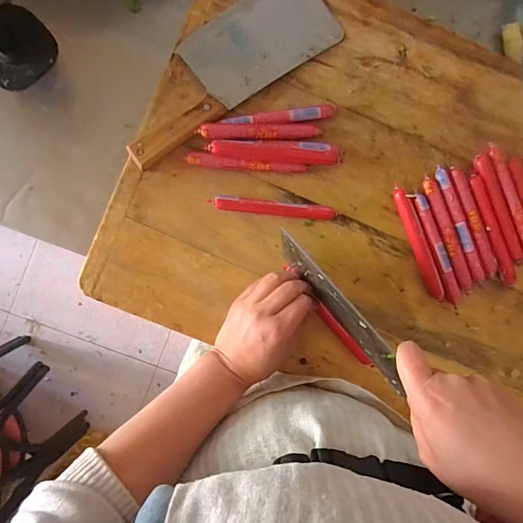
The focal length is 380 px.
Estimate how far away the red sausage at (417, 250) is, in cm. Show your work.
Edge pixels: (397, 186), (439, 301)
True span ≈ 14.1 cm
Apparent span = √((439 − 397)² + (301 − 186)²) = 122 px
Depth = focal length × true span / apparent span = 380 × 14.1 / 122 = 43.9 cm
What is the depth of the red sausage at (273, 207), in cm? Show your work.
Edge pixels: (210, 202), (336, 214)
True span ≈ 14.2 cm
Apparent span = √((336 − 210)² + (214 − 202)²) = 127 px
Depth = focal length × true span / apparent span = 380 × 14.2 / 127 = 42.5 cm
